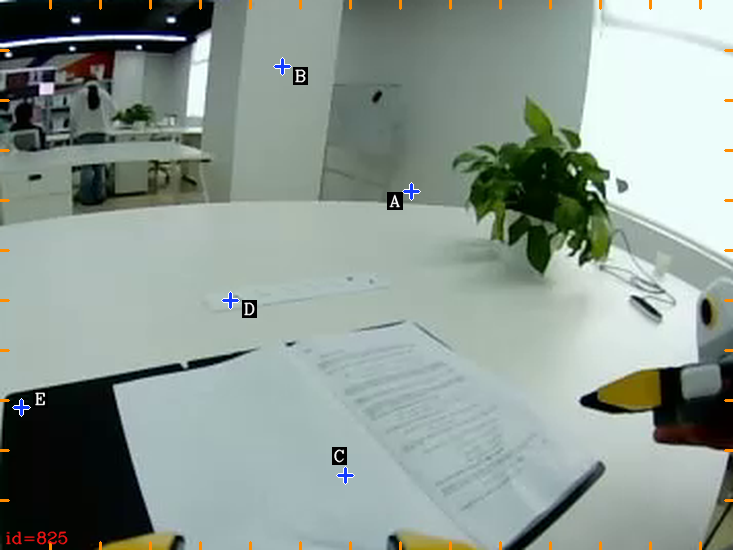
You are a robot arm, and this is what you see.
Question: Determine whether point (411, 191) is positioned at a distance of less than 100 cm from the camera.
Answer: No

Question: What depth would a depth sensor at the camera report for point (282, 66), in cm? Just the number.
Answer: 268.3

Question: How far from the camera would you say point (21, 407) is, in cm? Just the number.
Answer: 27.9

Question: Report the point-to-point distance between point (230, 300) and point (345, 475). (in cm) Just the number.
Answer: 33.0

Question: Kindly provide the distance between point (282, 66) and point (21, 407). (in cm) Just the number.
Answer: 286.7

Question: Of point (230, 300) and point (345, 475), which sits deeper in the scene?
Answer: point (230, 300)

